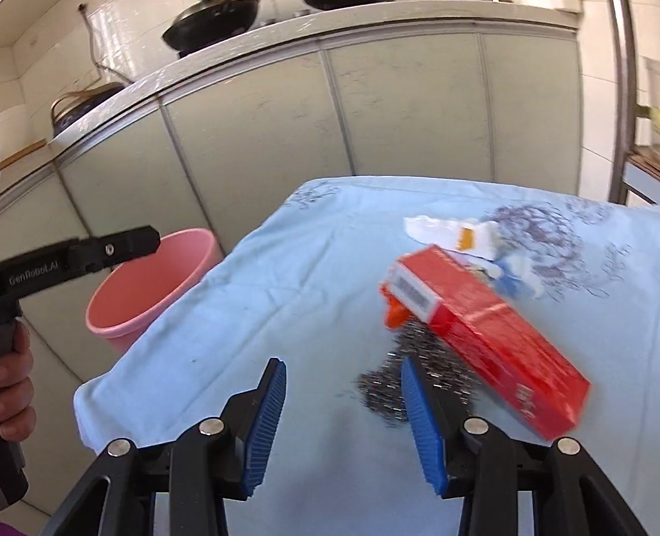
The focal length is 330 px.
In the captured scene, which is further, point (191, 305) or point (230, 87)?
point (230, 87)

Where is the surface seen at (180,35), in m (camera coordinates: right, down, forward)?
(-0.446, -0.690, 0.700)

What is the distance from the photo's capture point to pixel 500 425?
0.153 meters

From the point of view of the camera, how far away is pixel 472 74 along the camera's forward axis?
2.160ft

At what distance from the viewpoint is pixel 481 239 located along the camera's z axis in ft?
0.864

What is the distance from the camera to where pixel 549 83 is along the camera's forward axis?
662 mm

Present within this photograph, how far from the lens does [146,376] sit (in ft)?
0.828

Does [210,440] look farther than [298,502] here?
No

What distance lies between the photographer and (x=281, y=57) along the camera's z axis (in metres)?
0.612

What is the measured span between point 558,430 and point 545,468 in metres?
0.096

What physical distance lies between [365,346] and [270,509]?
132mm

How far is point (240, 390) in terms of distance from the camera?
0.223 meters

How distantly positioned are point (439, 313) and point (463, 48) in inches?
30.56

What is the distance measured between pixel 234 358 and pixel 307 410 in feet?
0.279

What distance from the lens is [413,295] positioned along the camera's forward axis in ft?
0.592

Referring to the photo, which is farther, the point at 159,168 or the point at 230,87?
the point at 159,168

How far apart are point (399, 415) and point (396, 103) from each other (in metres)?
0.725

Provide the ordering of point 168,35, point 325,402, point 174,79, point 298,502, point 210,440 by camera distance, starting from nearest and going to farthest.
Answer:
1. point 210,440
2. point 298,502
3. point 325,402
4. point 174,79
5. point 168,35

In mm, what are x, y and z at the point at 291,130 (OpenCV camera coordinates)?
(-92, -325, 715)

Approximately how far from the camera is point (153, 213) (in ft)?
2.556

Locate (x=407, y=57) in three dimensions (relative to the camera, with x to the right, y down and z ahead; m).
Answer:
(0.177, -0.499, 0.631)

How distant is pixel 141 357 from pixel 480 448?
0.307 m

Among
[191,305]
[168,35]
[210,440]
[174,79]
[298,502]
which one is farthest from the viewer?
[168,35]
